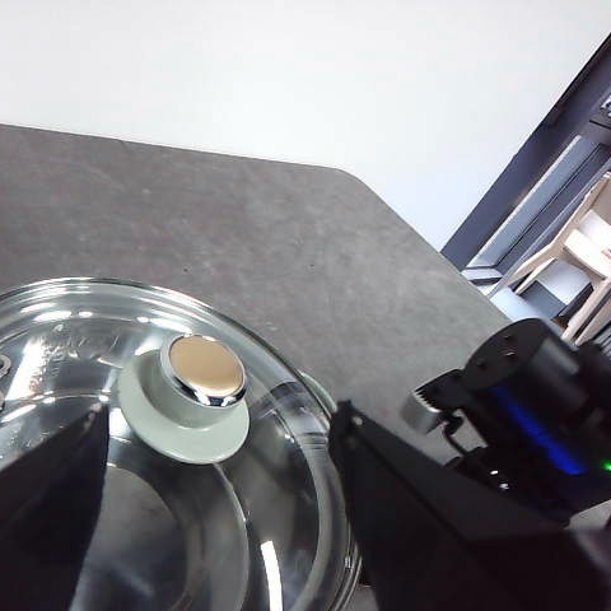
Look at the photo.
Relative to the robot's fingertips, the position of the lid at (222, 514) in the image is lower.
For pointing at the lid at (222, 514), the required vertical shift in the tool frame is down.
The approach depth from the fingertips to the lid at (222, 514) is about 204 millimeters.
